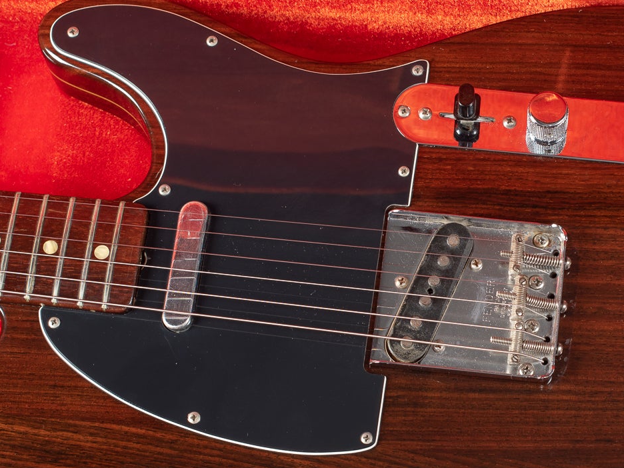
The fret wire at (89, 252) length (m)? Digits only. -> 0.05
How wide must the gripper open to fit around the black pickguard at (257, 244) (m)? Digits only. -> 0.20
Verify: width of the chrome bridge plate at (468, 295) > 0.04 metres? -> Yep.
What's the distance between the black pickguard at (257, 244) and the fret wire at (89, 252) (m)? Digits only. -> 0.08
